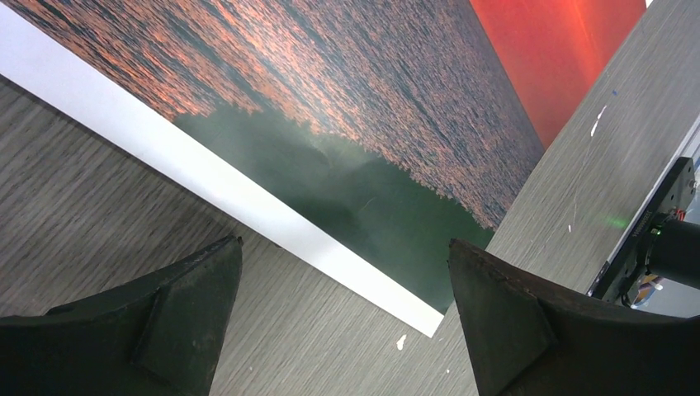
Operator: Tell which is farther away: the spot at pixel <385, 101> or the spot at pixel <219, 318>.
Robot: the spot at pixel <385, 101>
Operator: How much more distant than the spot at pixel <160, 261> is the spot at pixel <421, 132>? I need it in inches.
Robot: 2 inches
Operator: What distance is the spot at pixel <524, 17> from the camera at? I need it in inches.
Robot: 8 inches
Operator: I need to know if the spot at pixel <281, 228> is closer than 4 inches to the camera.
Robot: no
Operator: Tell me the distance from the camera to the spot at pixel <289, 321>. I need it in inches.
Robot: 7 inches
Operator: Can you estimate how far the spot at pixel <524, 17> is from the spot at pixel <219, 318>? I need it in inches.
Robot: 9 inches
